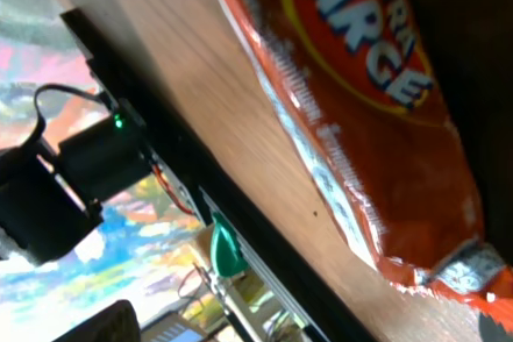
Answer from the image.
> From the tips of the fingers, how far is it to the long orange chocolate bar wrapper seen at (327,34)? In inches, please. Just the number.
2.7
